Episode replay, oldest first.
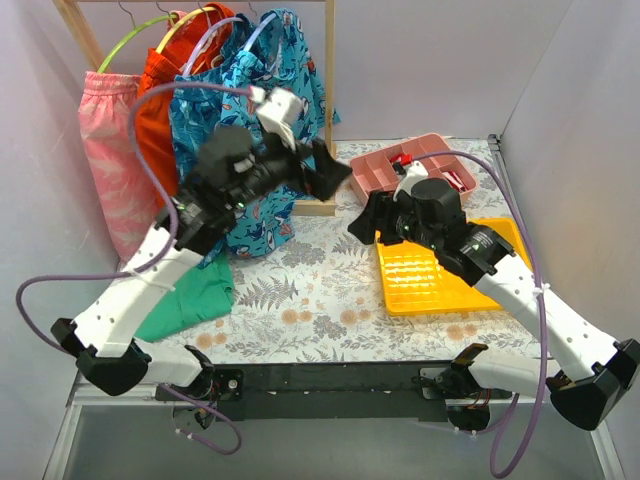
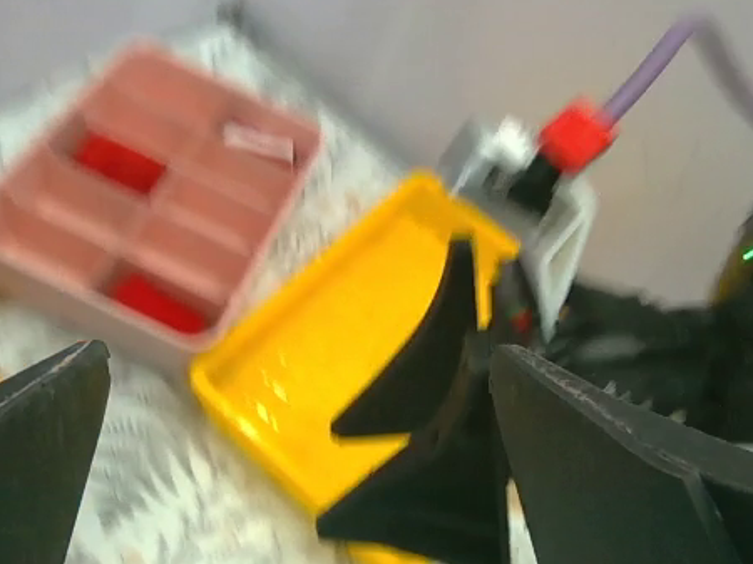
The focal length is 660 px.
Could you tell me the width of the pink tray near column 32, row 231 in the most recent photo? 235mm.
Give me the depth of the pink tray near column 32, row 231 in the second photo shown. 603mm.
